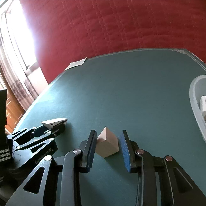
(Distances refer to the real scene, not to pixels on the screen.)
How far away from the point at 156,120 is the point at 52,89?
0.43 m

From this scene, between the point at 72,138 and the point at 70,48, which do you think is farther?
the point at 70,48

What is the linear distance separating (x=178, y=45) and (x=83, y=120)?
63.5 cm

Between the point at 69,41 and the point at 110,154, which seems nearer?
the point at 110,154

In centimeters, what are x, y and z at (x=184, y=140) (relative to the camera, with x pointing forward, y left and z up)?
(9.5, -11.4, -5.1)

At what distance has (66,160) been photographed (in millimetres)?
61

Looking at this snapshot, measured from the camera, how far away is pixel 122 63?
0.35 m

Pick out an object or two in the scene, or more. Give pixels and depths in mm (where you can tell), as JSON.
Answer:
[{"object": "clear plastic bowl", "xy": [194, 94]}, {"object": "pale wooden prism-shaped block", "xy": [107, 145], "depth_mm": 112}]

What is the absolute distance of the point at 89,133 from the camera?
0.16m

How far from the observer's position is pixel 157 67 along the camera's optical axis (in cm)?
25.9

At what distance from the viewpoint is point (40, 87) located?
1.47 metres

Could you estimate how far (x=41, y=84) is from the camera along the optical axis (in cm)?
140.7

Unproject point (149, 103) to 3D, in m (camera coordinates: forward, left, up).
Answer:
(0.169, -0.086, 0.000)

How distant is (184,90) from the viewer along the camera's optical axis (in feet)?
0.52

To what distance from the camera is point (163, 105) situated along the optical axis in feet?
0.51

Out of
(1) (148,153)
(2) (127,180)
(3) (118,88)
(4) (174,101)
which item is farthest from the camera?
(3) (118,88)

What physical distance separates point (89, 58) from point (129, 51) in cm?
25.9

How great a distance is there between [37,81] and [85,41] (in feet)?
4.39
